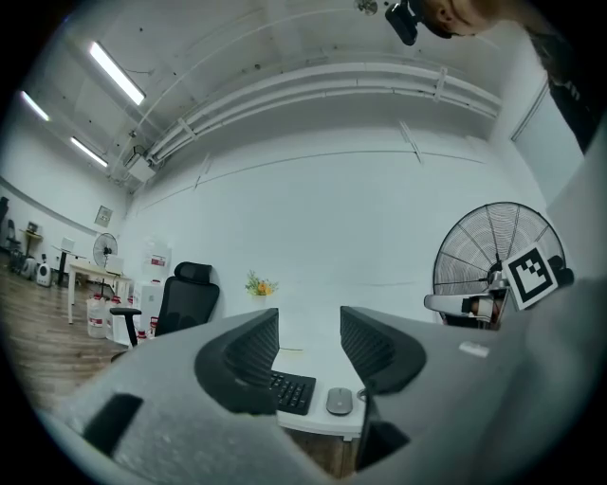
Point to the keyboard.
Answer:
(290, 390)

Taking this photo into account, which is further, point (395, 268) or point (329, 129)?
point (329, 129)

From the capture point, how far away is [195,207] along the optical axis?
4.545 ft

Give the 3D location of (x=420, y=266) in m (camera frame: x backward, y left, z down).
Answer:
(-0.734, -0.704, 0.155)

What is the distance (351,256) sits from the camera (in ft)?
2.812

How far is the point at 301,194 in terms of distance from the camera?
3.562 ft

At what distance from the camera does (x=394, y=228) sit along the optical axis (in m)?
0.846

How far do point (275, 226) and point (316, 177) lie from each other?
20.48 inches

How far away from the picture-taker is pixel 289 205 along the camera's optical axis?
3.539 ft

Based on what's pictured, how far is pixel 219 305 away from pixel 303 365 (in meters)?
0.744

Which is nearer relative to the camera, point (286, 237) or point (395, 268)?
point (395, 268)

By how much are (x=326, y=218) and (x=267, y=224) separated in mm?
445

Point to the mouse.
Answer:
(339, 401)

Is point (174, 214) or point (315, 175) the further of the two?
point (174, 214)

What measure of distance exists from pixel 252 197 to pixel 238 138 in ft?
4.161

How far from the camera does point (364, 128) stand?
1209 mm

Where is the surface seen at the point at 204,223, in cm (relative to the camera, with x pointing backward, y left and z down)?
(-126.4, 102.3, -18.6)

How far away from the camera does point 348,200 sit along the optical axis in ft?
3.213

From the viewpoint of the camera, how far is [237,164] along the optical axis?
4.671ft
